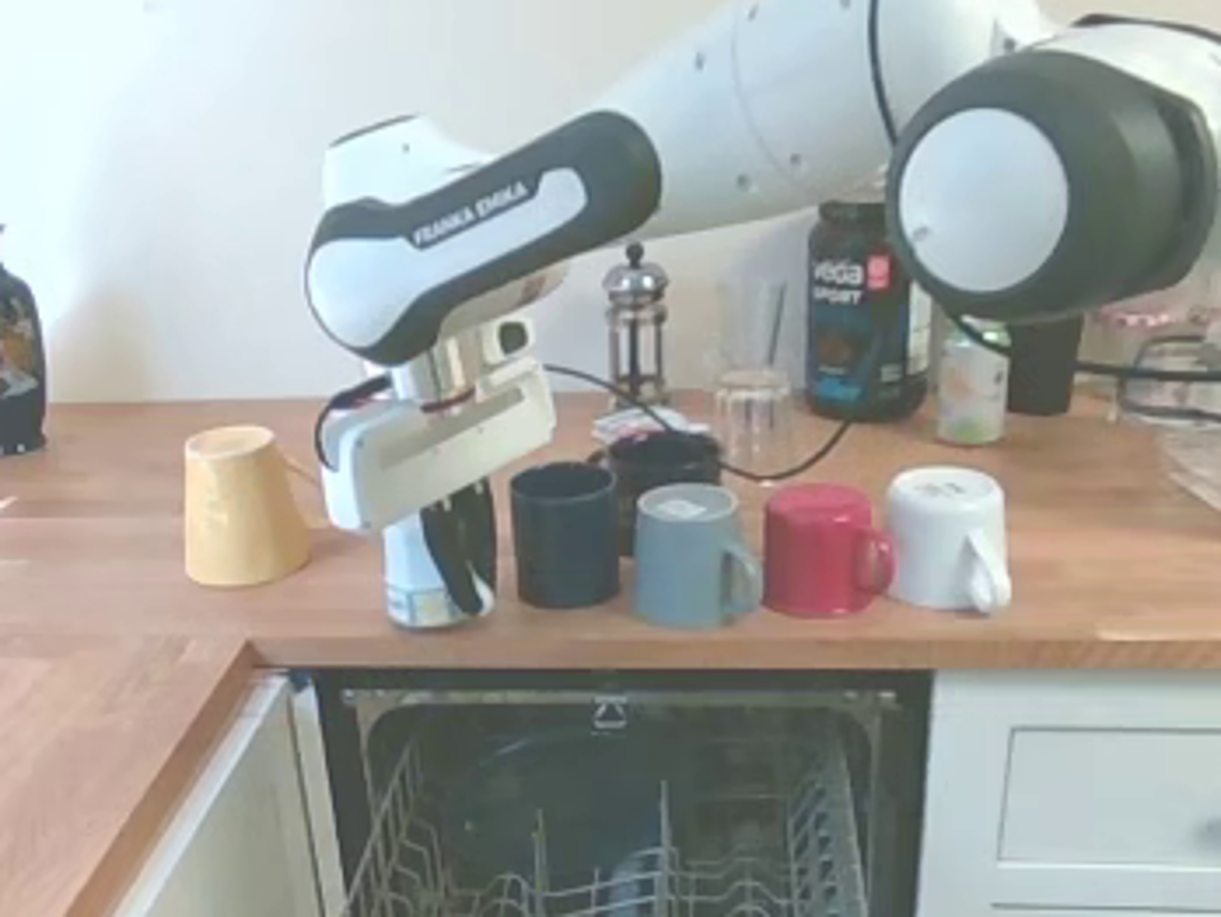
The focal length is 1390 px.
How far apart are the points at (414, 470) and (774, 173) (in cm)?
37.4
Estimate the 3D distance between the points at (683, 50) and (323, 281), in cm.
24.8
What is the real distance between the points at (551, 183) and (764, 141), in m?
0.11
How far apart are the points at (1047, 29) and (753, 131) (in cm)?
13.2
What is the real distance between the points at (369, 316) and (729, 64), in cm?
25.1
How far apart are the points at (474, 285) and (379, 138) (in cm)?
18.8
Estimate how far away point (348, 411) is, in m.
0.94
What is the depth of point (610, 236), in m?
0.71
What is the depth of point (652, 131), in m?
0.68
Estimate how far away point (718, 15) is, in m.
0.67
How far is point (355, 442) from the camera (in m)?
0.93
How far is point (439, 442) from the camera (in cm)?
98.0
